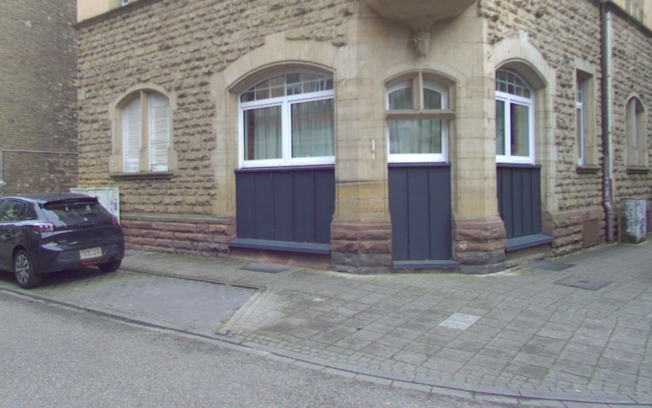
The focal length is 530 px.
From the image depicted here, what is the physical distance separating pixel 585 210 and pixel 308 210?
624 cm

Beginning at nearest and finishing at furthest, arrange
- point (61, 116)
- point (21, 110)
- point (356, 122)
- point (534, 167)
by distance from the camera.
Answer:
point (356, 122), point (534, 167), point (21, 110), point (61, 116)

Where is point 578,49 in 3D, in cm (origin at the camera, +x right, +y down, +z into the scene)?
(525, -316, 1177)

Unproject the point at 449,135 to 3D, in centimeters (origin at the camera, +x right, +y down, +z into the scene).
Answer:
(194, -108, 878)

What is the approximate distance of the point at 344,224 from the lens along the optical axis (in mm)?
8398

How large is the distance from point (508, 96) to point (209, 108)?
5.46 metres

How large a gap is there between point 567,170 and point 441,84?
13.3 feet

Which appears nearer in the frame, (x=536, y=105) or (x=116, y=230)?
(x=116, y=230)

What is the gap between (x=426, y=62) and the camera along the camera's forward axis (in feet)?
27.5

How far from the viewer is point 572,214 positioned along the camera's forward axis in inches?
441

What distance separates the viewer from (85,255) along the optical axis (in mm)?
7936

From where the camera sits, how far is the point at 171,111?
1051 centimetres

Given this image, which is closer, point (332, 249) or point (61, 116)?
point (332, 249)

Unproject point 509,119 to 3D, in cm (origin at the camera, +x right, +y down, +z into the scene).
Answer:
(323, -149, 990)

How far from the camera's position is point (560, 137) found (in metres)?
10.9

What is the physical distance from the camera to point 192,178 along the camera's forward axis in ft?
33.8

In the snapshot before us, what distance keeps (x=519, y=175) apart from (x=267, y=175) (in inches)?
176

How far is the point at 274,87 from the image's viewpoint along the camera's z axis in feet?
31.6

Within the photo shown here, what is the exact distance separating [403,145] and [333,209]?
1569 mm

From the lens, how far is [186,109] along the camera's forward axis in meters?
10.3

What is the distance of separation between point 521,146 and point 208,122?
615 cm

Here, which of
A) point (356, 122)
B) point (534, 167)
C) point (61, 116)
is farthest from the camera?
point (61, 116)

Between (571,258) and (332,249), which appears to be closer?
(332,249)
